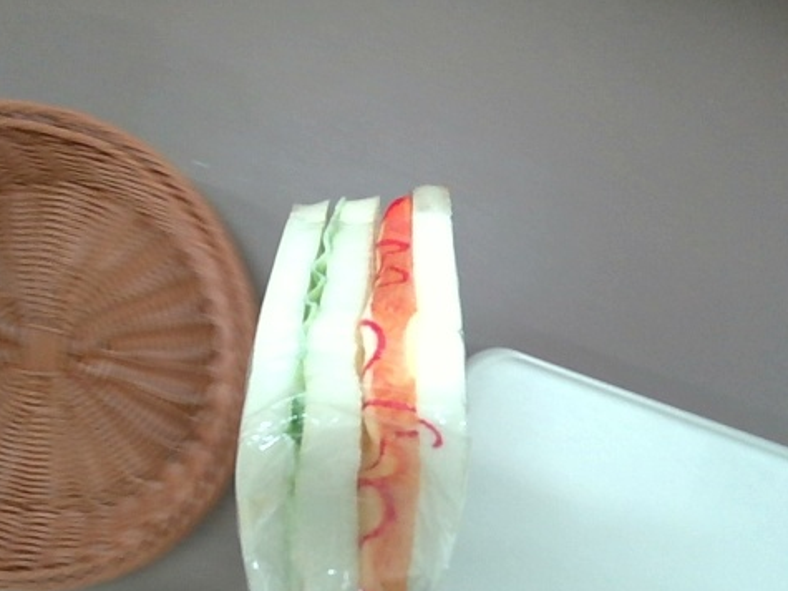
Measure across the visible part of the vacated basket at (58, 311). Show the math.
Real size ≈ 28.6 cm
Edges: (58, 108), (58, 590)
Size in the image = 590 − 108 = 482 px
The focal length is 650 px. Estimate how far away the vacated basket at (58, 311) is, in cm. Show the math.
Depth = focal length × real size ÷ size in the image = 650 × 28.6 ÷ 482 = 38.6 cm
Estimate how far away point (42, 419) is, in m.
0.421
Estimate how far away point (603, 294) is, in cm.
43.4
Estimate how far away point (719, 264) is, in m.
0.433
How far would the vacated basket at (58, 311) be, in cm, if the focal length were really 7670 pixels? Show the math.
Depth = focal length × real size ÷ size in the image = 7670 × 28.6 ÷ 482 = 455.1 cm
